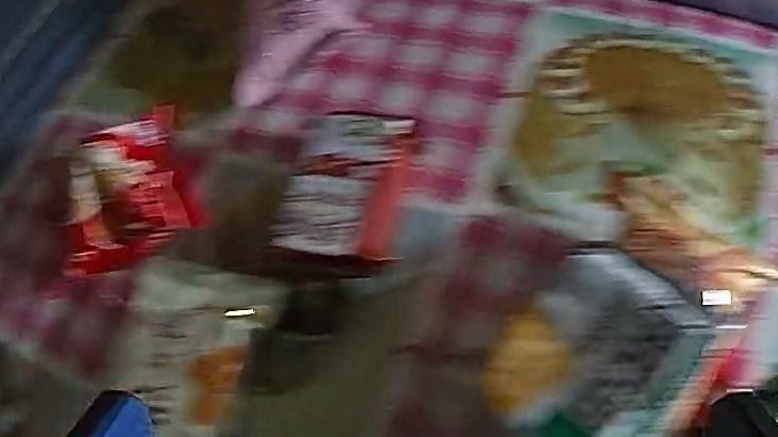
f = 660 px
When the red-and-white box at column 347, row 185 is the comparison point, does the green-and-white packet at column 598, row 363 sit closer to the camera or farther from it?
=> Closer
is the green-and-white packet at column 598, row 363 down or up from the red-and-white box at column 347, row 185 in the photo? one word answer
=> Down
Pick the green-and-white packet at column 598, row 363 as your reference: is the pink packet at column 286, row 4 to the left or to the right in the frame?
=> Left
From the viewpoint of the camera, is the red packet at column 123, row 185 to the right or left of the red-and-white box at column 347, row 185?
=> Left
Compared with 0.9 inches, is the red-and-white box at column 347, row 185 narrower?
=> No
